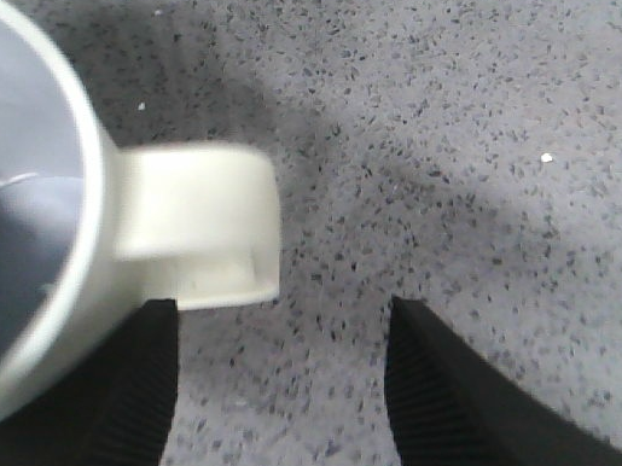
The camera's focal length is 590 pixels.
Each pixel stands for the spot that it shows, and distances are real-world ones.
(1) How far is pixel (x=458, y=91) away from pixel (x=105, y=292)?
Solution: Roughly 14.3 cm.
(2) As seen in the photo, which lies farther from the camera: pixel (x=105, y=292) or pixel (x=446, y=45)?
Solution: Pixel (x=446, y=45).
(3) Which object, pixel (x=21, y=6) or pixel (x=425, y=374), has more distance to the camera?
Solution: Pixel (x=21, y=6).
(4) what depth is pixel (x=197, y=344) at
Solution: Roughly 17.6 cm.
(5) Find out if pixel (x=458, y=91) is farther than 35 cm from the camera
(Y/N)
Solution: N.
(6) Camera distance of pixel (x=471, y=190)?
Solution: Roughly 19.2 cm.
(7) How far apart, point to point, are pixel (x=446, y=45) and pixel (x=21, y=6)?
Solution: Roughly 14.8 cm.
